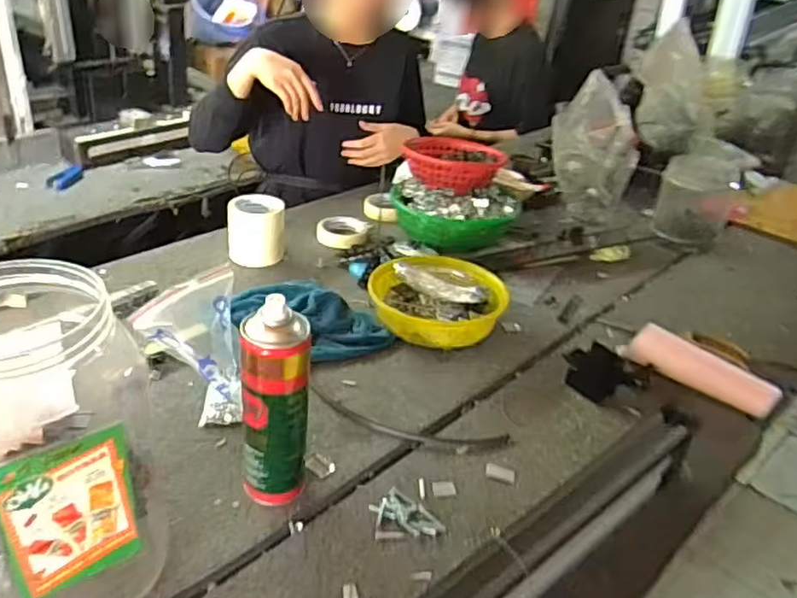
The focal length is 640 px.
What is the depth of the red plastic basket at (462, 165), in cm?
124.1
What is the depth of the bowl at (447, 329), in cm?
93.3
